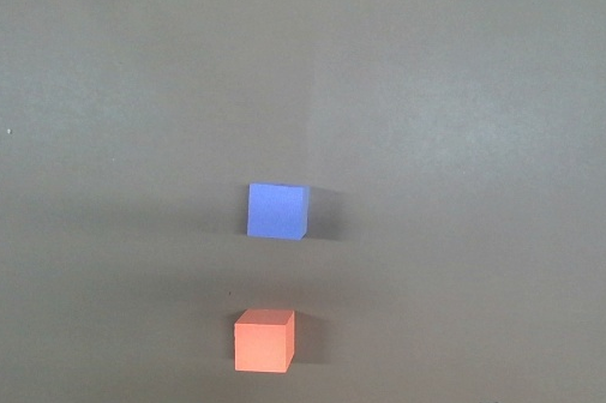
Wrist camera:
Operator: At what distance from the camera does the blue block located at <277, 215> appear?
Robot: Maybe 52.7 cm.
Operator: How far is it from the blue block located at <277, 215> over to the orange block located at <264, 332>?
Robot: Around 14.3 cm.
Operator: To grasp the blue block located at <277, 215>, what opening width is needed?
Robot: It's about 6.6 cm across.
